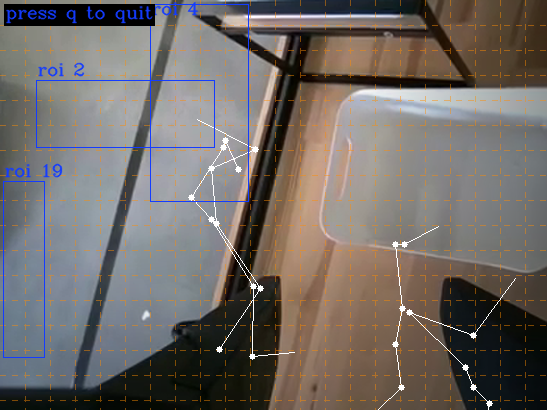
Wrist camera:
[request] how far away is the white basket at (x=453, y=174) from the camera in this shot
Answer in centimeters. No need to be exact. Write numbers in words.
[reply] Forty-three centimetres
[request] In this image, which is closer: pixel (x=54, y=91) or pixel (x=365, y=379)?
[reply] Pixel (x=365, y=379)
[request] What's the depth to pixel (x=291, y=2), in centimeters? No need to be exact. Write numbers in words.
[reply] Thirty-four centimetres
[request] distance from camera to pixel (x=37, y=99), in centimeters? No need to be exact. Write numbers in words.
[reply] Two hundred sixty-one centimetres
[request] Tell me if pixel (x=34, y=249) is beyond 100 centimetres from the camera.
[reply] Yep
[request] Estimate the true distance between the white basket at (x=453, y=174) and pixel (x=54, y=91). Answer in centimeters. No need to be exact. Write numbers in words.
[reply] Two hundred fifty-five centimetres
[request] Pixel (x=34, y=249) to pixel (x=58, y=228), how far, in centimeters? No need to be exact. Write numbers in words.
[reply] Twenty centimetres
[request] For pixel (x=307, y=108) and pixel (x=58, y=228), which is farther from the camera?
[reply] Pixel (x=58, y=228)
